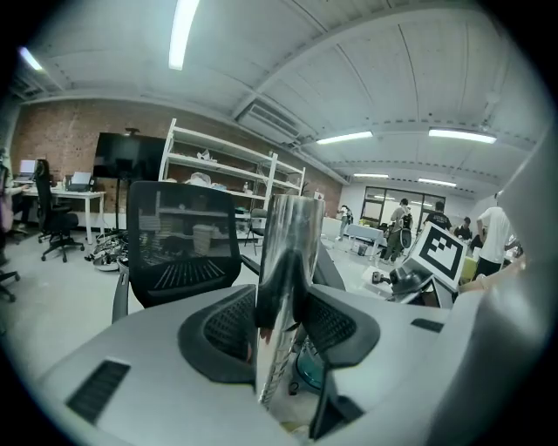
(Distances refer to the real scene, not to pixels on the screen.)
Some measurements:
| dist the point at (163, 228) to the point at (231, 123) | 3.25 meters |
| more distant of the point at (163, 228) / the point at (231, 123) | the point at (231, 123) |
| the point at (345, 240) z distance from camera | 5.45 meters |
